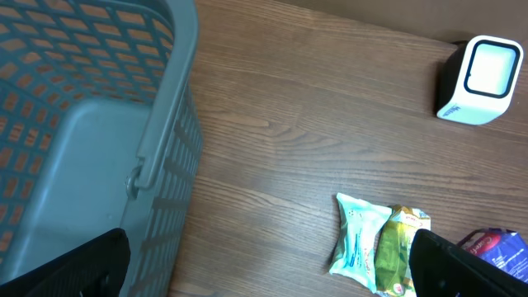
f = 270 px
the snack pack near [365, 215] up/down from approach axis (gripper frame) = down by 20.3 centimeters
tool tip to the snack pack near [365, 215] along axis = 25.8 centimeters
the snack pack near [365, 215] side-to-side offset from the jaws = right by 15.6 centimeters
